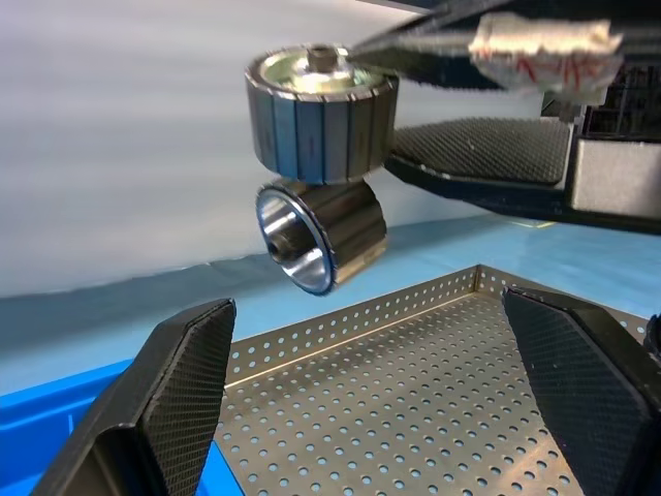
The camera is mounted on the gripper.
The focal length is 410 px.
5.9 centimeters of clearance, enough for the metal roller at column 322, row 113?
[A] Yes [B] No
[A] Yes
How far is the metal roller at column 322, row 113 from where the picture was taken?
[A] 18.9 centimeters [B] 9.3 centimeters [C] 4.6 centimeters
[B] 9.3 centimeters
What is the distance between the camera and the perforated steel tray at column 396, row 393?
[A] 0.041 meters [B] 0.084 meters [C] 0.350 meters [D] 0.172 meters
[C] 0.350 meters
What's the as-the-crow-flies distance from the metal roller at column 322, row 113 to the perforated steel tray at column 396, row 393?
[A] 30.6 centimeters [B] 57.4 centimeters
[A] 30.6 centimeters
